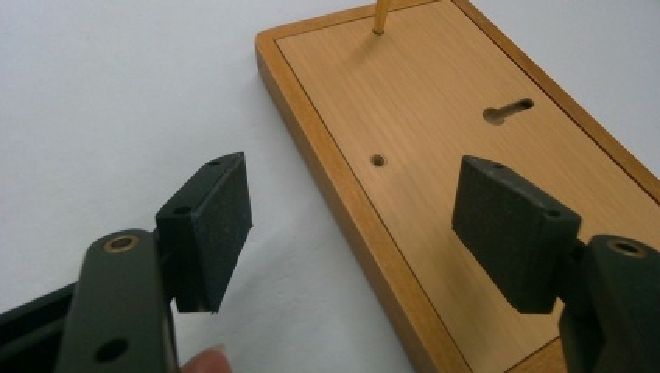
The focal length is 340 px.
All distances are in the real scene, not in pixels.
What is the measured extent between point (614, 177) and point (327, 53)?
0.128m

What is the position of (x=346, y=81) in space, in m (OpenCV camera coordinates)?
(0.007, -0.045, 0.146)

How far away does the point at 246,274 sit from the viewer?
123 millimetres

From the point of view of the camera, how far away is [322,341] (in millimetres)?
114

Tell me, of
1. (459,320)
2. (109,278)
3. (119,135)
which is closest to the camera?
(109,278)

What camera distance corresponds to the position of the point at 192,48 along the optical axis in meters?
0.178

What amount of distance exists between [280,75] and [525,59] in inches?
4.65

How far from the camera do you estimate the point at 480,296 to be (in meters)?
0.105

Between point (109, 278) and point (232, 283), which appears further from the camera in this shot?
point (232, 283)

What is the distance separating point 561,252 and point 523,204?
0.012 m

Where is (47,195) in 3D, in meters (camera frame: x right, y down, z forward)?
(-0.111, 0.003, 0.131)

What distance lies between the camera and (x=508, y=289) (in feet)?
0.260

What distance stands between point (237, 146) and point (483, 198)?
0.104 metres

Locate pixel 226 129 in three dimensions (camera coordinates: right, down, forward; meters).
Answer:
(-0.047, -0.026, 0.154)

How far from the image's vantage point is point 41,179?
13.4cm

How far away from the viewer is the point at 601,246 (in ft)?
0.212

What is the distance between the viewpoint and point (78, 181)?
13.5cm

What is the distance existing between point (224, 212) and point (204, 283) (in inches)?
0.76

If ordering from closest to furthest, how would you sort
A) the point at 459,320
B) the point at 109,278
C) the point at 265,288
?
the point at 109,278 → the point at 459,320 → the point at 265,288

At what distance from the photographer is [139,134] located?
14.9 cm

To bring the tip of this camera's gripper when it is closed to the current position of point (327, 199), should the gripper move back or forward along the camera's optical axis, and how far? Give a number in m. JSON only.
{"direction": "forward", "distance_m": 0.028}

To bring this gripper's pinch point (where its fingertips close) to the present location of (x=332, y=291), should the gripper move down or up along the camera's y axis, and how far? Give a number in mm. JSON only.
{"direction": "down", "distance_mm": 43}

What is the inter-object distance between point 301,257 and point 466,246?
0.059 m

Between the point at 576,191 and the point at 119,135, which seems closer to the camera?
the point at 576,191

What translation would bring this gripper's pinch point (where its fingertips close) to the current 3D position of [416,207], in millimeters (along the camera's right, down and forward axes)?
(26, 12, 11)

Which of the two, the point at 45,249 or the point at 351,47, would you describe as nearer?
the point at 45,249

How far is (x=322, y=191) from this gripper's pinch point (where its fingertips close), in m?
0.033
